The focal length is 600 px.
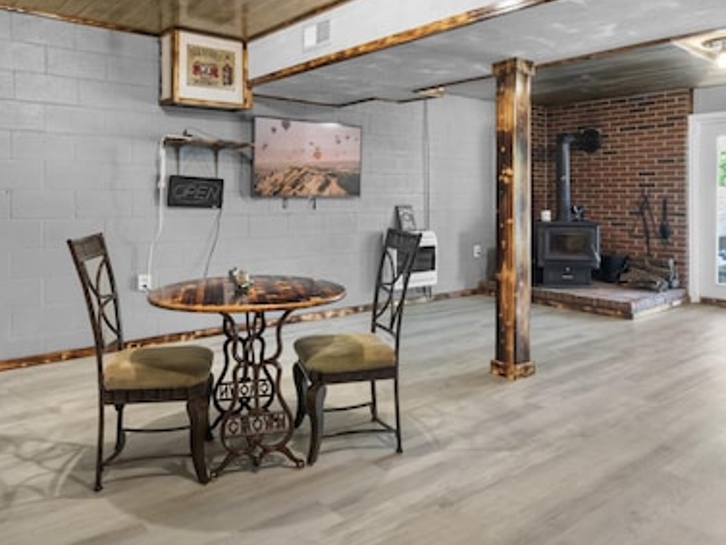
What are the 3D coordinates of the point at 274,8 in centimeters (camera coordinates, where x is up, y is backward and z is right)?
(183, -397, -62)

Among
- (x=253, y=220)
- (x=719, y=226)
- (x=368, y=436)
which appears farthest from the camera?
(x=719, y=226)

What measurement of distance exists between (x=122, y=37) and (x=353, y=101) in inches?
85.1

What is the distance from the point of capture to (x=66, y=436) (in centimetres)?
300

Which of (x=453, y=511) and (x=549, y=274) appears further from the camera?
(x=549, y=274)

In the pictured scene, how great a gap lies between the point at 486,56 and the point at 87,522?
339cm

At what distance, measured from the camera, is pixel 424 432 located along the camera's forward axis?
313cm

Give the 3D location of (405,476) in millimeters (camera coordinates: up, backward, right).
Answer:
(-855, -2650, 173)

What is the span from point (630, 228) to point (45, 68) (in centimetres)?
649

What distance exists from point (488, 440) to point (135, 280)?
297cm

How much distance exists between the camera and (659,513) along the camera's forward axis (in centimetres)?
240

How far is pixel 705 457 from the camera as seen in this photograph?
2901 mm

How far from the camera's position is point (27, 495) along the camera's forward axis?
2.42 m

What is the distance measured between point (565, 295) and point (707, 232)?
1818 mm

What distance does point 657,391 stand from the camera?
3842mm

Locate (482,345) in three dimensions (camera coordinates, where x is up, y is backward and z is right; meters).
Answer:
(-0.57, -4.94, 0.94)

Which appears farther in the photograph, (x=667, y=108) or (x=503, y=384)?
(x=667, y=108)

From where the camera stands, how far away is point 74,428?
3103 mm

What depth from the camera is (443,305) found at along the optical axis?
6.69 metres

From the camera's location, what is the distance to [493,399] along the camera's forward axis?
3.66 meters

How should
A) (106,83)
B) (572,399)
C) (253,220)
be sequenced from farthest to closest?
(253,220) > (106,83) > (572,399)

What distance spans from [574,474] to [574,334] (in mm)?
2862

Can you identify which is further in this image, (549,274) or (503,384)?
(549,274)
